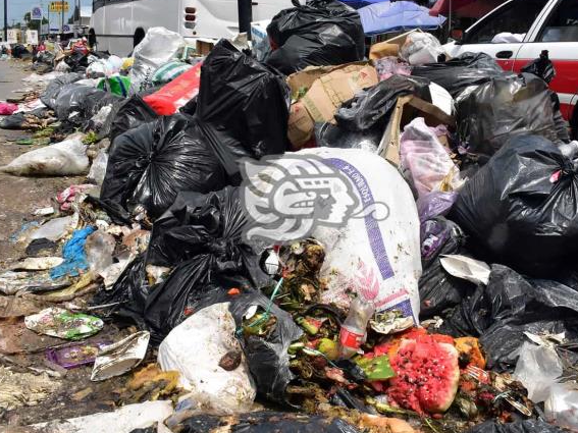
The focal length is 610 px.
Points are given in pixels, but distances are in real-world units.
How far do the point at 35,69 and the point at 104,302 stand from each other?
17.4 metres

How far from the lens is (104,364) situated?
243 centimetres

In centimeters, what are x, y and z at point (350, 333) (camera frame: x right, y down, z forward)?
(24, 46, 237)

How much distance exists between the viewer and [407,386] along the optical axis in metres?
2.25

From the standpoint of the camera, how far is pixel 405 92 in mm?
3659

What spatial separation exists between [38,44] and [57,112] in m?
24.4

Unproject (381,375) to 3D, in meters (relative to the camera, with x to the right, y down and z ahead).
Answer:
(0.35, 0.59, 2.26)

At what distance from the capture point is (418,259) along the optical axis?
2788 mm

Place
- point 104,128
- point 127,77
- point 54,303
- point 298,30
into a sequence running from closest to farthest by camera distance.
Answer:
1. point 54,303
2. point 298,30
3. point 104,128
4. point 127,77

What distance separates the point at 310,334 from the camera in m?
2.42

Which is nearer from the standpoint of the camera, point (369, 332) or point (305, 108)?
point (369, 332)

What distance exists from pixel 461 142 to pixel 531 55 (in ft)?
5.76

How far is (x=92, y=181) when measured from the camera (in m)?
4.67

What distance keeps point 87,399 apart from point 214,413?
0.59m

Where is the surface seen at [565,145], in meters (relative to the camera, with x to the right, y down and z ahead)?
(1.71, -0.44, 3.67)

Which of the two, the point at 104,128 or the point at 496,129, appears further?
the point at 104,128

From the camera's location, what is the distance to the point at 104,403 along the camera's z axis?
7.48 feet

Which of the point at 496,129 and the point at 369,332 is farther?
the point at 496,129

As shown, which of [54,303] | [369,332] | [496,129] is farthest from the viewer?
[496,129]

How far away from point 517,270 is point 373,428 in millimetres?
1239

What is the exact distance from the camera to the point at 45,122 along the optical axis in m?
7.35

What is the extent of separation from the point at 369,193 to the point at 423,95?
1.23 meters

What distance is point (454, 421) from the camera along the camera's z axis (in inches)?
87.1
